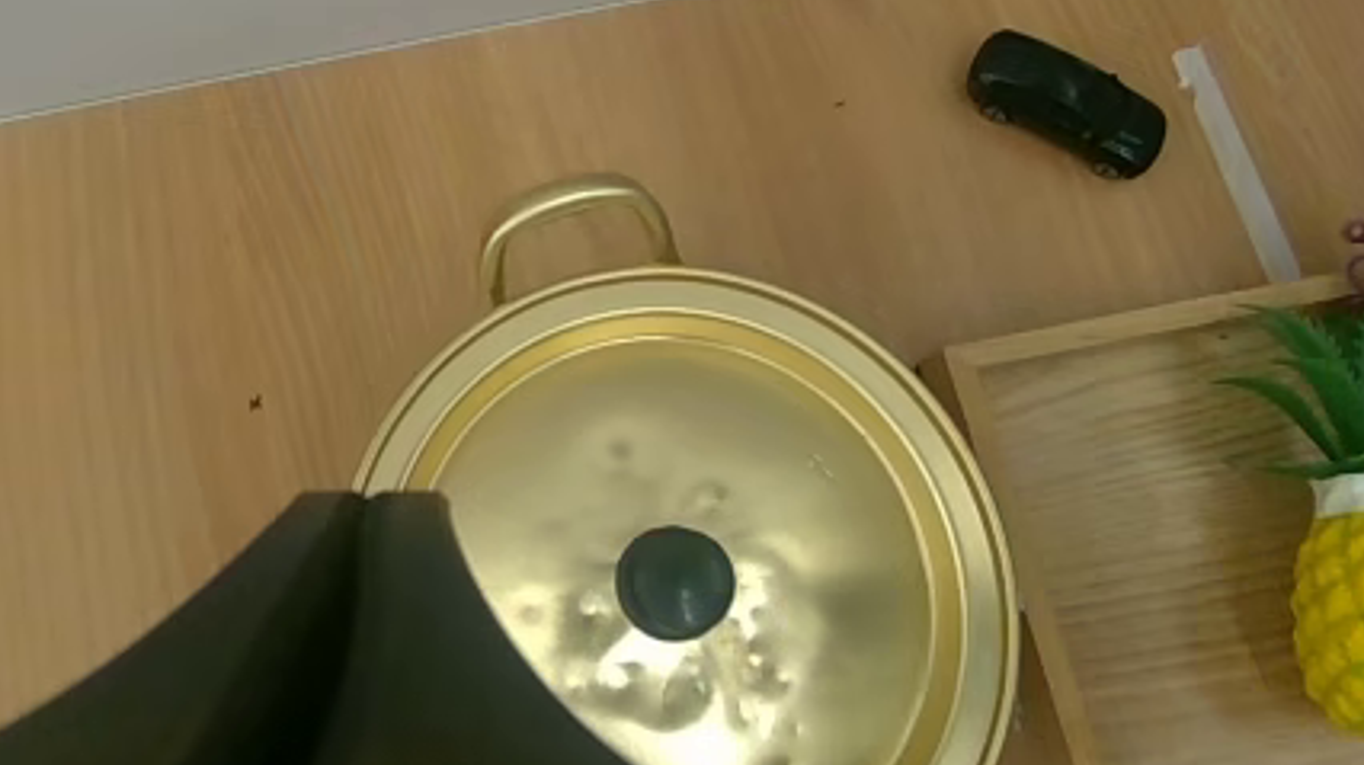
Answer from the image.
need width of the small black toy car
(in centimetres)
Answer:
Approx. 2.9 cm.
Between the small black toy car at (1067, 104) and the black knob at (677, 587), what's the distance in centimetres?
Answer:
Approx. 22.8 cm.
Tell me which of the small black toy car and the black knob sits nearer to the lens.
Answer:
The black knob.
